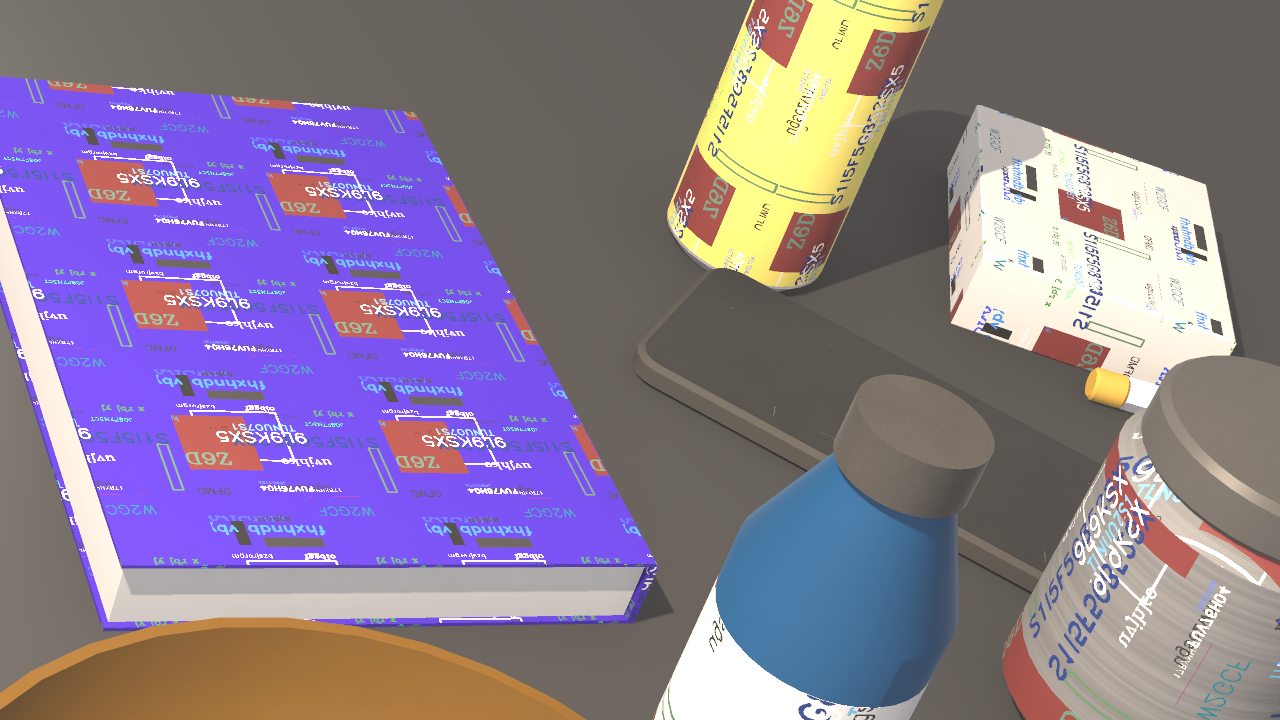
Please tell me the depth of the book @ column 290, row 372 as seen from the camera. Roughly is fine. 68 centimetres
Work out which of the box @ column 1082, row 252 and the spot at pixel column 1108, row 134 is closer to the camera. The box @ column 1082, row 252
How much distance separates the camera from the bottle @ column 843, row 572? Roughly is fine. 54 centimetres
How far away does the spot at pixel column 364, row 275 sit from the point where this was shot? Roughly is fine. 73 centimetres
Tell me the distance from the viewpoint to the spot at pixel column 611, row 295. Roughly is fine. 81 centimetres
